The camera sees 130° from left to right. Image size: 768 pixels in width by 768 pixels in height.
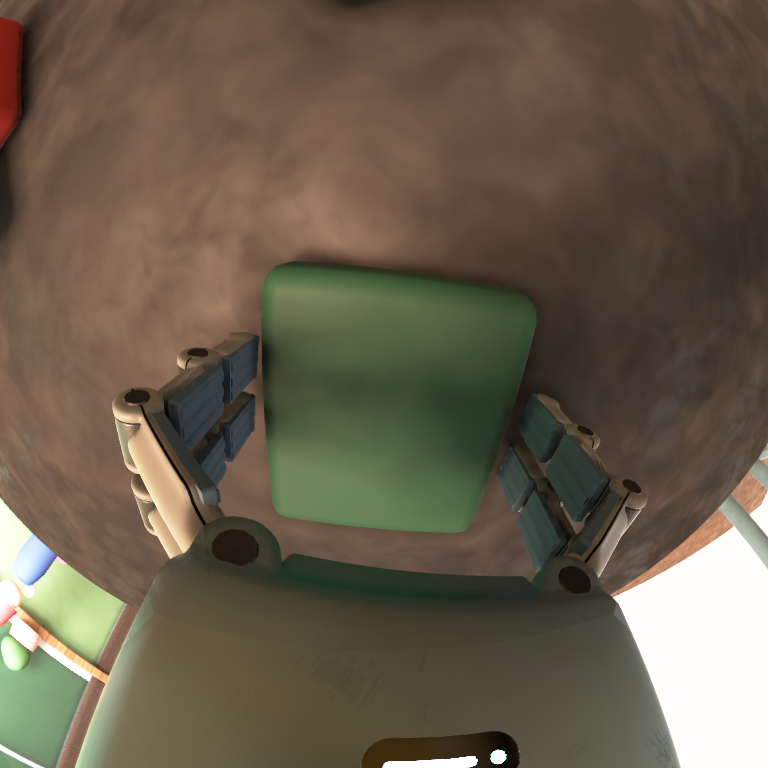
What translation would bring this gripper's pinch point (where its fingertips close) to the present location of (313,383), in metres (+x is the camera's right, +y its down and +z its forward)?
(-0.030, -0.013, -0.018)

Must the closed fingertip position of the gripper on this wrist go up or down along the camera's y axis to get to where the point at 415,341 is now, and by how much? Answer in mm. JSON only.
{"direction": "up", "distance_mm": 28}

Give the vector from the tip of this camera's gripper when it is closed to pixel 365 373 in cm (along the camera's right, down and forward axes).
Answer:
(-0.9, -1.7, -2.0)

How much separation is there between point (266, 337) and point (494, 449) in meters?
0.11

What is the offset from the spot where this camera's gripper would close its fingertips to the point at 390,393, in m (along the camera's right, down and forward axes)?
(0.000, -0.009, -0.016)

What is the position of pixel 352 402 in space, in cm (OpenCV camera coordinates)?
(-1.2, 0.7, 13.4)

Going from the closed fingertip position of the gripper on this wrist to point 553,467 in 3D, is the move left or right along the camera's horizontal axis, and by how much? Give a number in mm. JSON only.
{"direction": "right", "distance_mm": 62}

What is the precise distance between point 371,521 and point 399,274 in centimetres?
11.8

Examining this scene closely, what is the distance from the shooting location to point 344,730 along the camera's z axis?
0.077ft

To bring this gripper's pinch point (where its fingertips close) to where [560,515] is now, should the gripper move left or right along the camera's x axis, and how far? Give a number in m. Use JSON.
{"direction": "right", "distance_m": 0.065}

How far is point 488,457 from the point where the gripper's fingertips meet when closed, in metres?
0.05

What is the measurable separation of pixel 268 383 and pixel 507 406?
9.9 cm

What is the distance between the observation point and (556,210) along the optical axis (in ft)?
0.41

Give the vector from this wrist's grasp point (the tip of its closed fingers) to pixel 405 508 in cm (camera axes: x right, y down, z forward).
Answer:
(0.8, 4.8, 1.0)

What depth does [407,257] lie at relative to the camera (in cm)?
13.8

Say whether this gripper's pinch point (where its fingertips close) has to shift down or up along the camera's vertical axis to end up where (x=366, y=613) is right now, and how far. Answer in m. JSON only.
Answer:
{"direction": "down", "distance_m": 0.019}

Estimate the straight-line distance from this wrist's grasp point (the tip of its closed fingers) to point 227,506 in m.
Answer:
0.14

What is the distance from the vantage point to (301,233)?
134 mm

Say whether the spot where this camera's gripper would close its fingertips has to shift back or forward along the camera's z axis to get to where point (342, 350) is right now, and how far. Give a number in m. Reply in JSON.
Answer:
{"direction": "back", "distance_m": 0.024}

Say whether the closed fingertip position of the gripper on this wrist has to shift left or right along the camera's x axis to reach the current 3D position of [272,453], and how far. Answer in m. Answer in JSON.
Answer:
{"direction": "left", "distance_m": 0.053}
